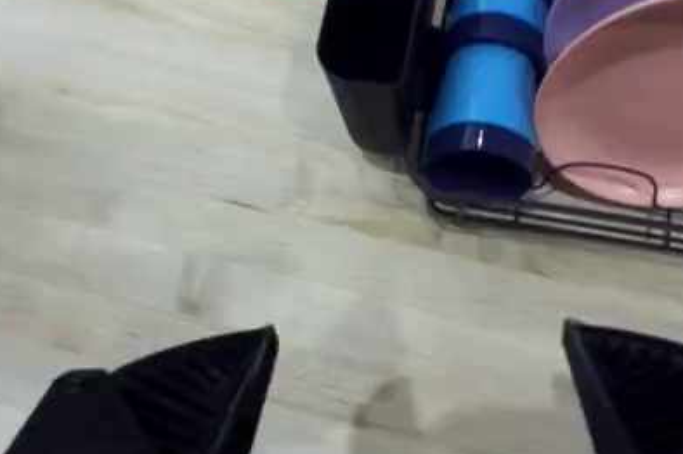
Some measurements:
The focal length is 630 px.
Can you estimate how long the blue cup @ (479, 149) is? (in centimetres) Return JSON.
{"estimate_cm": 9.8}
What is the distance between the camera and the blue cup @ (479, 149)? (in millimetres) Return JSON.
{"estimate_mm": 389}
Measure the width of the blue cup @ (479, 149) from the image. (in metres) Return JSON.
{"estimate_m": 0.067}
